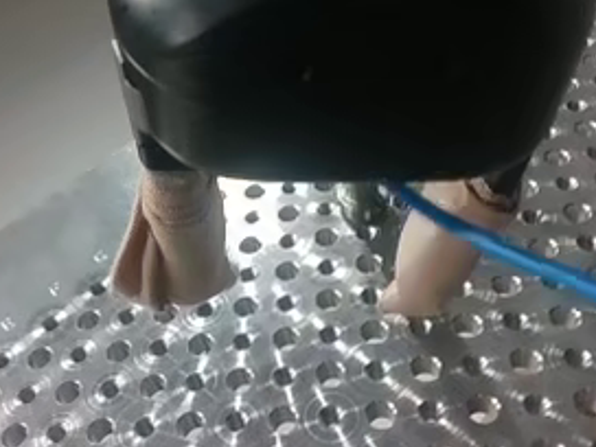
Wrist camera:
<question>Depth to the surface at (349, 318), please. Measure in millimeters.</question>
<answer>I'd say 215 millimeters.</answer>
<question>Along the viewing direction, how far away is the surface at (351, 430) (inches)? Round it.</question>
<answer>The camera is 7 inches from the surface at (351, 430).</answer>
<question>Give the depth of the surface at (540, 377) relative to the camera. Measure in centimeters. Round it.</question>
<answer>I'd say 19 centimeters.</answer>
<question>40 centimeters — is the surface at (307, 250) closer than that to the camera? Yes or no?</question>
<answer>Yes.</answer>
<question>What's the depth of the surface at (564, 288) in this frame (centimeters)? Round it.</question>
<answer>21 centimeters from the camera.</answer>
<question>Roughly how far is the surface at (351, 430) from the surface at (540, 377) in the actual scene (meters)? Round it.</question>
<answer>Just about 0.06 meters.</answer>
